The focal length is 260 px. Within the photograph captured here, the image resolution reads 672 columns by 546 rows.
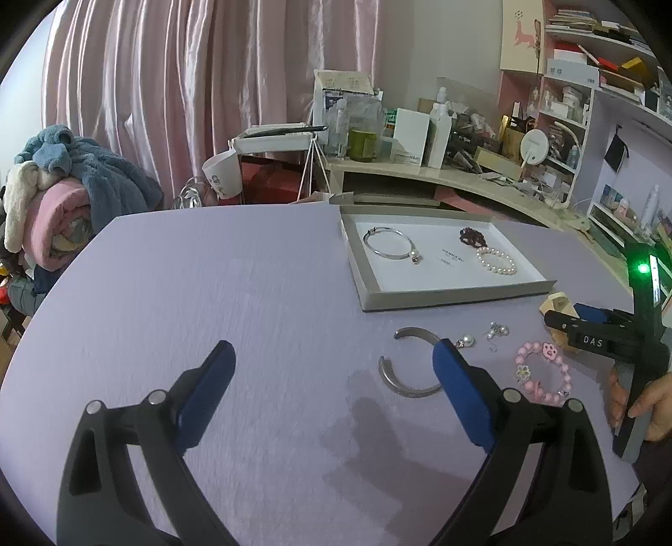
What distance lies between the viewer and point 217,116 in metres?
0.763

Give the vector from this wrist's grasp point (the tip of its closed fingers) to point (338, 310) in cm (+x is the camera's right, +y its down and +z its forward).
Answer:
(0.3, 0.0, 11.6)

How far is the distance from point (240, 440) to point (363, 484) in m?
0.087

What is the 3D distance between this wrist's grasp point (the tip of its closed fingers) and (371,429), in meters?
0.083

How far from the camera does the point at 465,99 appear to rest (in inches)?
34.00

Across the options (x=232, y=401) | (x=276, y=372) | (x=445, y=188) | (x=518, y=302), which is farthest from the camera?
(x=445, y=188)

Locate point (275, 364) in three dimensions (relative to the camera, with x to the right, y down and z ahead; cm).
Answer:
(-4.8, 7.2, 19.4)

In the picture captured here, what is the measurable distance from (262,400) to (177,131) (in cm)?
104.4

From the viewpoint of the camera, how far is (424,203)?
0.785 m

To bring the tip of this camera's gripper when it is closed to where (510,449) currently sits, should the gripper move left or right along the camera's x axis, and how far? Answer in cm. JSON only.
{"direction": "right", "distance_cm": 4.7}

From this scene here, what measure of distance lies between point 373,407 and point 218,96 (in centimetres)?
104.3

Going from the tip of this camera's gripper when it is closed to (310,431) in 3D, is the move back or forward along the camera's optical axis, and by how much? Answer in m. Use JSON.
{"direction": "forward", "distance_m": 0.023}

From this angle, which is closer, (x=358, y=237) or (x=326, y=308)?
(x=326, y=308)

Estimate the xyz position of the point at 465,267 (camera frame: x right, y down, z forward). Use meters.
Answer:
(0.177, -0.009, 0.317)

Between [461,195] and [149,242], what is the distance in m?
0.841

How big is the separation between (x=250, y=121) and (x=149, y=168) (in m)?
0.481

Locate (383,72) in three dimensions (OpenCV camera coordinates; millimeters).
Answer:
(195, -818, 794)

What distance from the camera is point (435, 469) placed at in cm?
13.0

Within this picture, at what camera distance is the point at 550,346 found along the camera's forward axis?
19.8 centimetres

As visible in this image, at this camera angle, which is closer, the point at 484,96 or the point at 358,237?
the point at 358,237

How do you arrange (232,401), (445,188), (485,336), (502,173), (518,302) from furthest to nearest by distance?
(502,173)
(445,188)
(518,302)
(485,336)
(232,401)

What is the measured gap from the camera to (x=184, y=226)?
357mm

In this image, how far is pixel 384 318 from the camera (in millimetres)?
240

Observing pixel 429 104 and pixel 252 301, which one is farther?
pixel 429 104

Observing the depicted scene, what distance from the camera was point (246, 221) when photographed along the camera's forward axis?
37.3 cm

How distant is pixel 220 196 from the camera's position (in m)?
0.587

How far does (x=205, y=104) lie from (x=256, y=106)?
20.1cm
